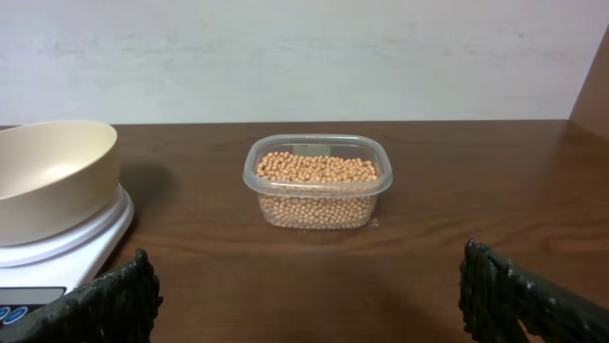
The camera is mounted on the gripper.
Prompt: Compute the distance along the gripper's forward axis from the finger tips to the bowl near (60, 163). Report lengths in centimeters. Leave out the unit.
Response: 26.3

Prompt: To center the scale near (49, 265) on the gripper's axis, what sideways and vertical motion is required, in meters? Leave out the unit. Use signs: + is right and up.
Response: [-0.231, -0.124]

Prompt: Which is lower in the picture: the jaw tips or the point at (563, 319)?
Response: The point at (563, 319)

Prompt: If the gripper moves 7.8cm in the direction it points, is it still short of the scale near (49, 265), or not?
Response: Yes

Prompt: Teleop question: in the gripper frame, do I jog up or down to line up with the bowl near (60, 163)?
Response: down

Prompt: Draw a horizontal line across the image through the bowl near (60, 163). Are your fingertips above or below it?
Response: Below

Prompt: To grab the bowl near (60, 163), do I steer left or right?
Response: left

